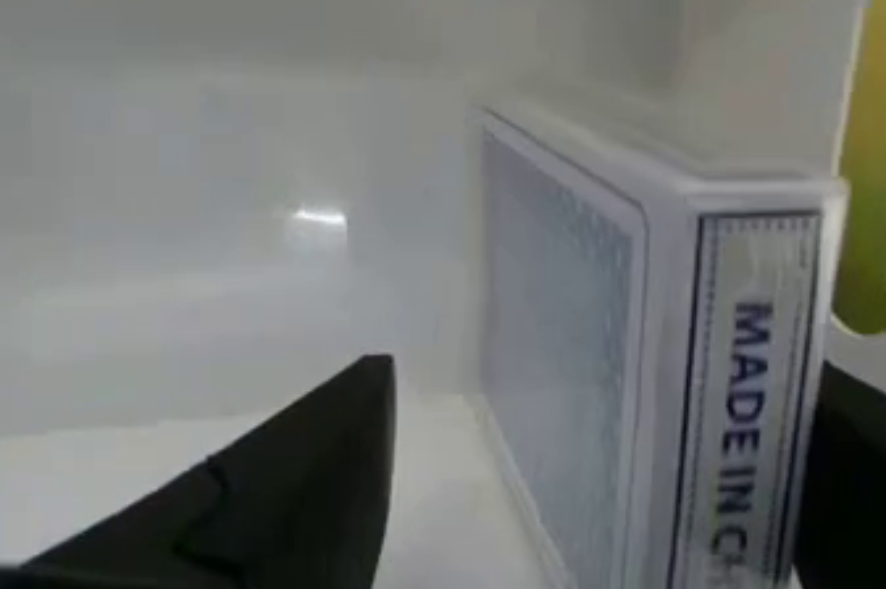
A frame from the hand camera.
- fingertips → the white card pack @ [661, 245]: 1.5 inches
